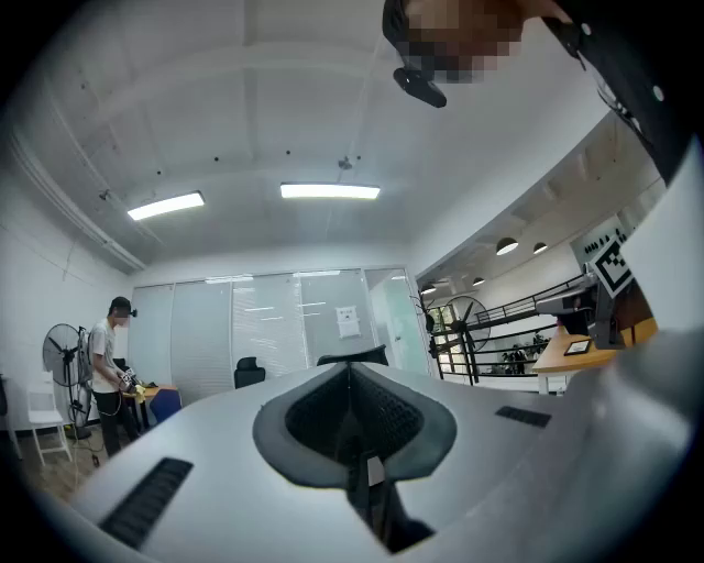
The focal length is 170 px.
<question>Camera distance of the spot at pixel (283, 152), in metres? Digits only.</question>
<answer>1.827</answer>
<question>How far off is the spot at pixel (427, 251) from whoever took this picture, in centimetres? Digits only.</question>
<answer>276.9</answer>
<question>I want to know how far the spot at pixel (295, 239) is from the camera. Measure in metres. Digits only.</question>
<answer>2.671</answer>
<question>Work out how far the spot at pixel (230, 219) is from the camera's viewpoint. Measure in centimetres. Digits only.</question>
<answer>240.9</answer>
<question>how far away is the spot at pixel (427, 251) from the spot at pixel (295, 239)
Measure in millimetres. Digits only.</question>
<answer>2297</answer>
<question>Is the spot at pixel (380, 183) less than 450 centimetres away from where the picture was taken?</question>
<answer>yes</answer>
